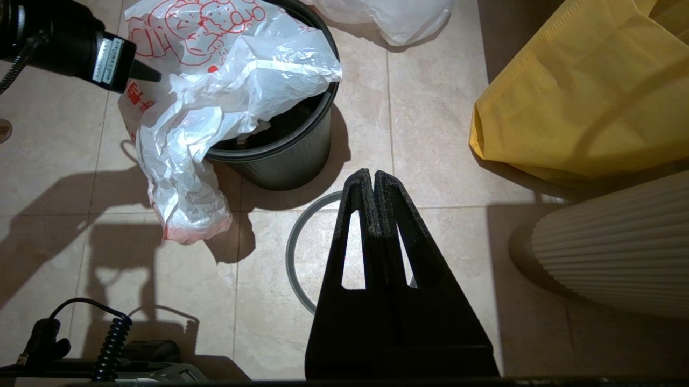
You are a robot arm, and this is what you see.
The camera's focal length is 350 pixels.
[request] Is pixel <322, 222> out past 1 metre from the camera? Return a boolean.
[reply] False
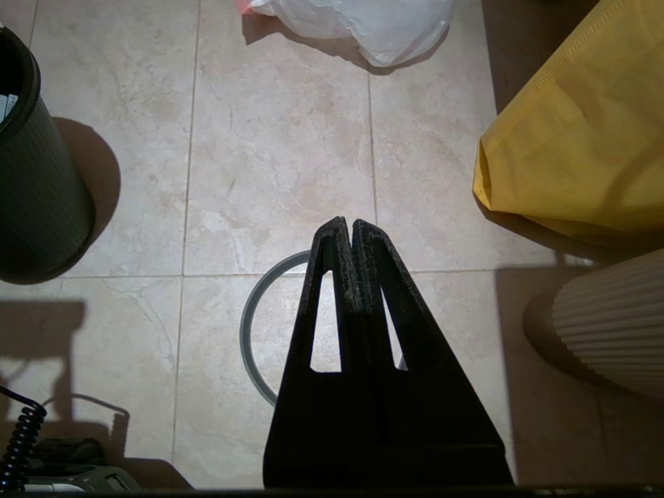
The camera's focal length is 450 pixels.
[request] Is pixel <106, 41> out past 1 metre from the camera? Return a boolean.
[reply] False
